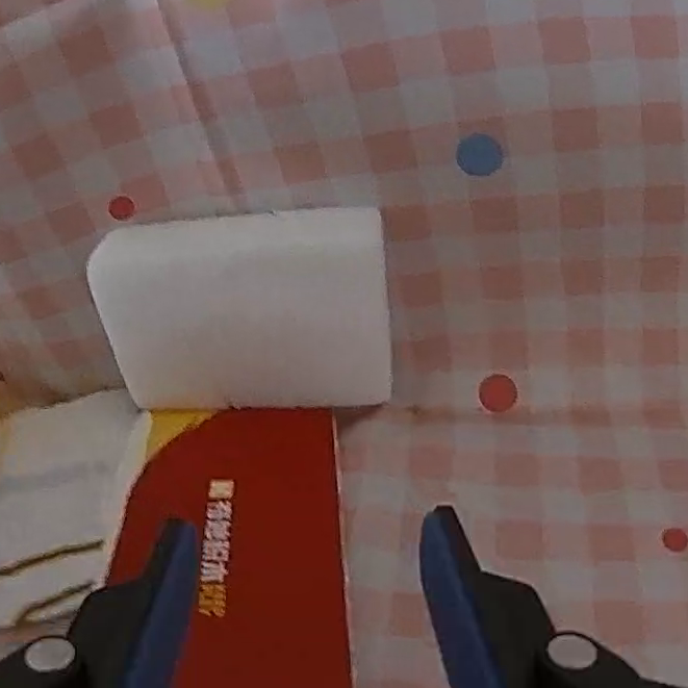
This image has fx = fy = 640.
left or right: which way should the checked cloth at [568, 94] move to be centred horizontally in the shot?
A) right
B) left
B)
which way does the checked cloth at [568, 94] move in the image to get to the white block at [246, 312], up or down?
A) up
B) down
B)
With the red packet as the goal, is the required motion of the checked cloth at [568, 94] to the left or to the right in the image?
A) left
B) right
A)
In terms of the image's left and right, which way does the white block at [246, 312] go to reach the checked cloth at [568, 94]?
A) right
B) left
A)
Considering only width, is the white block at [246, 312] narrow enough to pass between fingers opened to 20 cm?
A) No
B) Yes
B)
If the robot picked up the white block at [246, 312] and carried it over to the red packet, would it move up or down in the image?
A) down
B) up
A)
